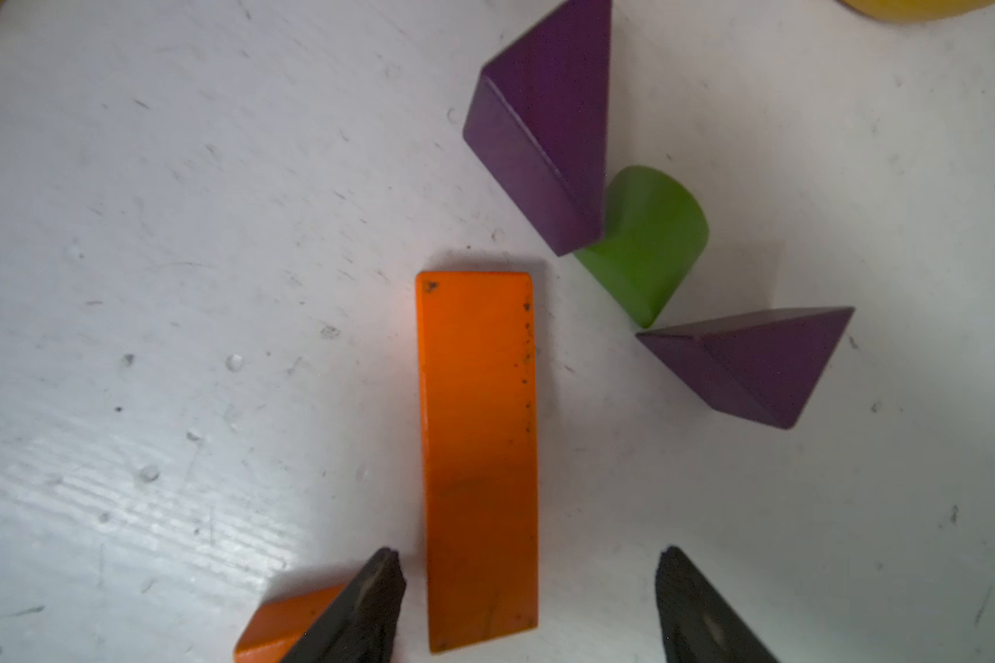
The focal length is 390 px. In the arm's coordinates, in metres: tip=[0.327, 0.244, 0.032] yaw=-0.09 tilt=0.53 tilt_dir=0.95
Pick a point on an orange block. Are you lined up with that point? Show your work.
Orange block: at (479, 423)
Spot straight below the gripper: (522, 551)
Offset right in the picture: about -0.012 m
Offset up in the picture: about 0.033 m
Picture right, in the arm's axes = (cos(yaw), sin(yaw)) = (cos(-0.09), sin(-0.09)) = (0.996, -0.090)
Picture up, in the arm's axes = (-sin(yaw), cos(yaw)) = (0.090, 0.996)
Move = offset right * picture right + offset up * picture up = -0.012 * (0.996, -0.090) + 0.033 * (0.090, 0.996) = (-0.009, 0.034) m
Goal = tip + move = (0.327, 0.244) + (-0.009, 0.034) = (0.318, 0.278) m
Distance to move = sqrt((-0.009)^2 + 0.034^2) = 0.035 m
Lined up (within 0.02 m)? 0.035 >= 0.02, so no
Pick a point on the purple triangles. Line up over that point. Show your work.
Purple triangles: at (755, 362)
Spot straight below the gripper: (522, 551)
Offset right in the picture: about 0.061 m
Offset up in the picture: about 0.047 m
Picture right, in the arm's axes = (cos(yaw), sin(yaw)) = (cos(-0.09), sin(-0.09)) = (0.996, -0.090)
Picture up, in the arm's axes = (-sin(yaw), cos(yaw)) = (0.090, 0.996)
Move = offset right * picture right + offset up * picture up = 0.061 * (0.996, -0.090) + 0.047 * (0.090, 0.996) = (0.065, 0.041) m
Goal = tip + move = (0.327, 0.244) + (0.065, 0.041) = (0.392, 0.285) m
Distance to move = sqrt(0.065^2 + 0.041^2) = 0.077 m
Lined up before the move (within 0.02 m)? 0.077 >= 0.02, so no
